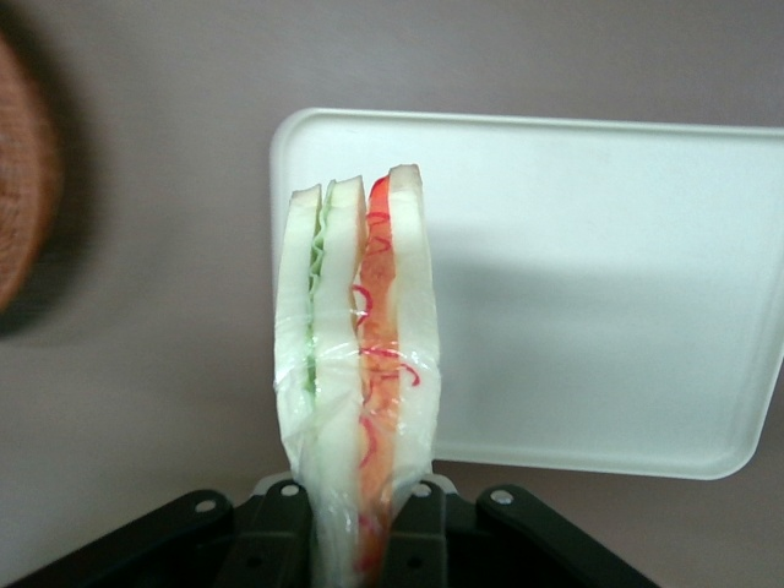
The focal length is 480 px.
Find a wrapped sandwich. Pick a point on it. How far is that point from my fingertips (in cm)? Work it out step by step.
Where the fingertips would meet: at (360, 452), depth ≈ 16.3 cm
Wrapped sandwich: at (358, 369), depth ≈ 12.4 cm
Ahead = object depth − fingertip depth = 12.4 − 16.3 = -3.9 cm
Right of the fingertips ≈ 0.2 cm
Down from the fingertips ≈ -3.4 cm
Straight-line distance = √(ahead² + right² + down²) = √((-3.9)² + 0.2² + (-3.4)²) = 5.2 cm
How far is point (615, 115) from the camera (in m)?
0.322
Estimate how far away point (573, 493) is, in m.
0.402
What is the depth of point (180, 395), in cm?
40.3
